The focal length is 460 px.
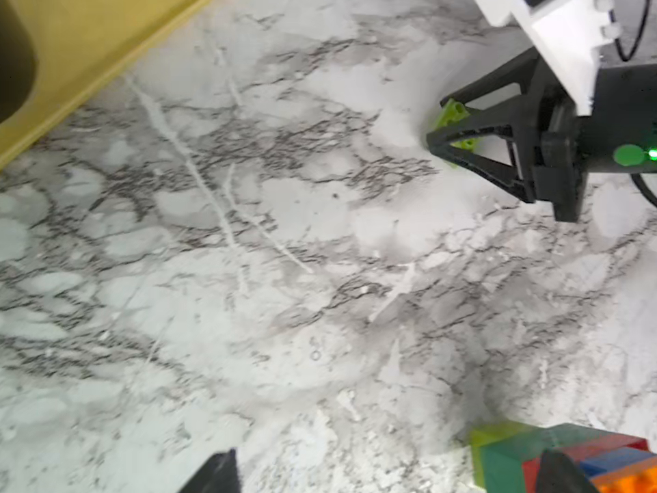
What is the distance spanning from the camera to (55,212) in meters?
0.249

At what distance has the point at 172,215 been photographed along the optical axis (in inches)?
10.34

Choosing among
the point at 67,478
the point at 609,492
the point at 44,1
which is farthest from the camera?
the point at 44,1

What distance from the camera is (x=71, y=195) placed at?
0.252 metres

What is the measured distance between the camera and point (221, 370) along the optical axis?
0.843ft

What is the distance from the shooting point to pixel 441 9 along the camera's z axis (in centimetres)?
33.3

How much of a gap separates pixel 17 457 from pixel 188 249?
0.112 meters

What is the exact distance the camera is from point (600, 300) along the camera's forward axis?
331 millimetres

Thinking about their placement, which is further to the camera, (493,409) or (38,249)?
(493,409)

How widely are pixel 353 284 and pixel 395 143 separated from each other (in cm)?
9.4

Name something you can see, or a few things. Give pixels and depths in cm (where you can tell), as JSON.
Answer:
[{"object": "lime lego brick", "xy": [454, 110]}, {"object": "green block", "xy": [509, 472], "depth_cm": 22.5}]

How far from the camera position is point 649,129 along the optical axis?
214mm

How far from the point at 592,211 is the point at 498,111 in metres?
0.153

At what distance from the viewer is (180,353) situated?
9.97 inches

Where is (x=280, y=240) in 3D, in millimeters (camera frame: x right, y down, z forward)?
(-26, -4, 275)

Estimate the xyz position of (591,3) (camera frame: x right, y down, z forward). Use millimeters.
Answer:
(128, -110, 202)

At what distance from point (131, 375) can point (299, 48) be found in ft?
0.670

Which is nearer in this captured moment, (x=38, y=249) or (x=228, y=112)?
(x=38, y=249)
